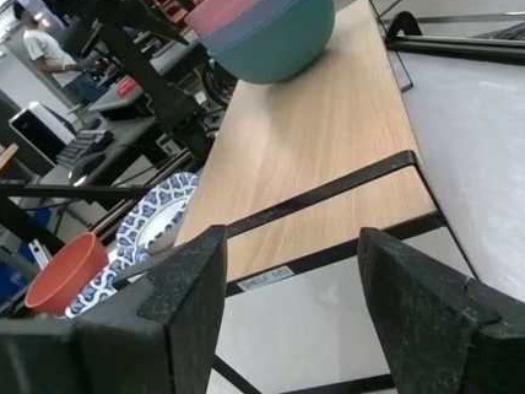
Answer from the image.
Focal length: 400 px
camera range to the green bowl located at column 282, row 26: 43.6 centimeters.
up/down move to align with the green bowl located at column 282, row 26 (tool frame): Up: 5.7 centimeters.
